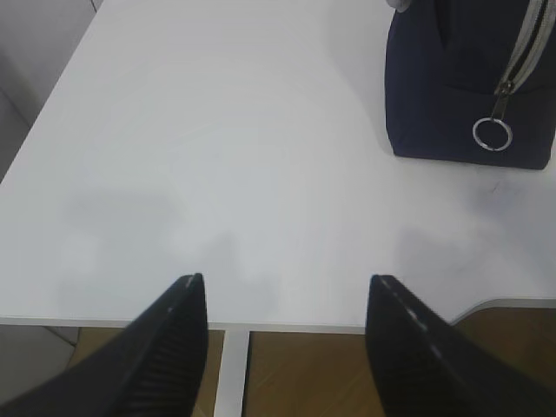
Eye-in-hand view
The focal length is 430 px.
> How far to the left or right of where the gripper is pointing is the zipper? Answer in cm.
right 16.8 cm
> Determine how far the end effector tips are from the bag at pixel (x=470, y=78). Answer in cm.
27.8 cm
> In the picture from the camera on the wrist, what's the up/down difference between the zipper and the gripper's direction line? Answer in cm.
up 7.2 cm
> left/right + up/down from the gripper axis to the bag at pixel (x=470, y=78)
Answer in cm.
right 14.2 cm, then up 3.8 cm
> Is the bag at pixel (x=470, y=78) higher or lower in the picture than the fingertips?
higher
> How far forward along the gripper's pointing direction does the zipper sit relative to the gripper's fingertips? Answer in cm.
20.7 cm
